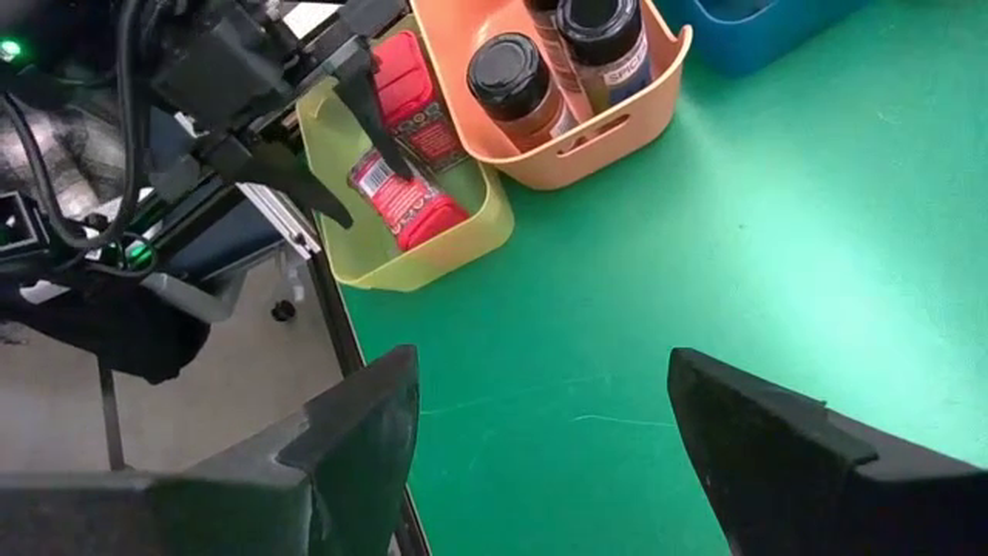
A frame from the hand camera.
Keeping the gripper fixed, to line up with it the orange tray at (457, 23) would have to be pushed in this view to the right.
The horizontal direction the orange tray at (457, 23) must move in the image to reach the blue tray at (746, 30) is right.
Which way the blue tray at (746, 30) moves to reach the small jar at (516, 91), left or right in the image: left.
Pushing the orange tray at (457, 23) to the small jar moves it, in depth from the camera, closer
